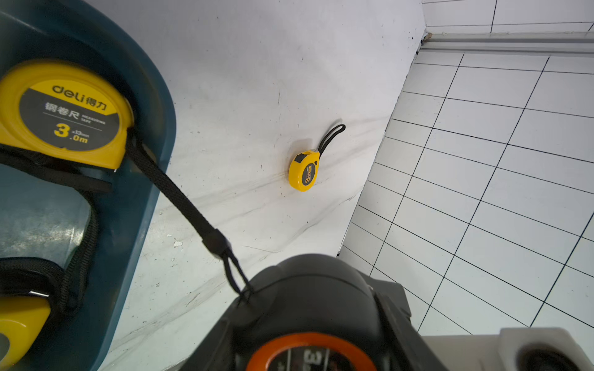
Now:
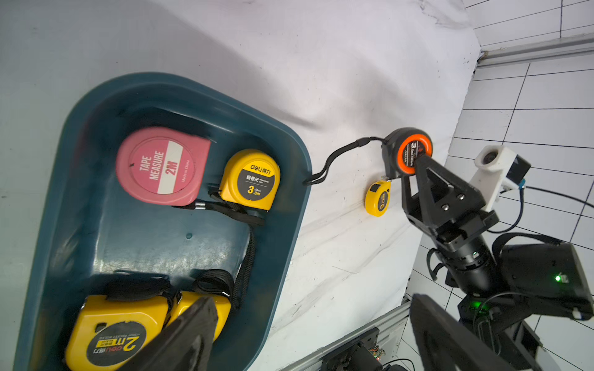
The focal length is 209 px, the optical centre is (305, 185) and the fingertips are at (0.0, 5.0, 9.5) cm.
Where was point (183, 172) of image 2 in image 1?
out of view
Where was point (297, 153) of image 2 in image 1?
[151, 81]
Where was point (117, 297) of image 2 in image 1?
out of view
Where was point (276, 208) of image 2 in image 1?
[127, 167]
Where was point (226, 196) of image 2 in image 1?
[2, 137]
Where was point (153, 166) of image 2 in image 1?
out of view
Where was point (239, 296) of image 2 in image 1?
[75, 293]
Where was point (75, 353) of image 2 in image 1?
out of view
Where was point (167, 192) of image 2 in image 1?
out of view
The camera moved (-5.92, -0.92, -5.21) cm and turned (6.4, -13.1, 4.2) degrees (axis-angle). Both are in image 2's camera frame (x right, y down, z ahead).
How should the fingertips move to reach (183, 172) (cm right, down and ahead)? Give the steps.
Match in image 1: out of view, so can't triangulate
Estimated depth: about 17.0 cm
Right of the camera = (x - centre x) * depth / focal length = (183 - 305) * 17.0 / 209 = -9.9 cm
Down from the camera = (y - centre y) * depth / focal length = (172 - 185) * 17.0 / 209 = -1.1 cm
From the fingertips = (right, down, depth) - fingertips = (-9.9, -1.1, 17.0) - (0.0, 5.0, 9.5) = (-9.9, -6.1, 7.5) cm
Between the fingers? no
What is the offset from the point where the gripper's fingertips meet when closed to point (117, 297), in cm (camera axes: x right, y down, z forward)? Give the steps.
Match in image 1: out of view, so can't triangulate
Estimated depth: about 16.8 cm
Right of the camera: about -15.2 cm
Down from the camera: about 8.5 cm
From the fingertips = (right, down, depth) - fingertips = (-15.2, 8.5, 16.8) - (0.0, 5.0, 9.5) = (-15.2, 3.5, 7.3) cm
Between the fingers? no
